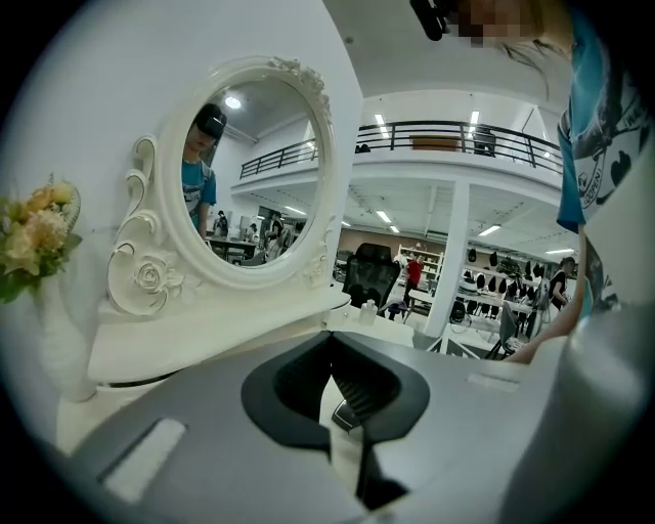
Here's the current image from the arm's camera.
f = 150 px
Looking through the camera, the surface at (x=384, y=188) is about 3.1 m away.
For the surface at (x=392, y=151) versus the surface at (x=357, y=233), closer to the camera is the surface at (x=392, y=151).
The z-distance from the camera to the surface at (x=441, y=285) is 1.9 m.
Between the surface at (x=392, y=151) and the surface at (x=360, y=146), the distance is 0.9 m.
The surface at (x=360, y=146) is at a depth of 2.8 m.
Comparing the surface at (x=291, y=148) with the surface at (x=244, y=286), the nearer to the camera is the surface at (x=244, y=286).
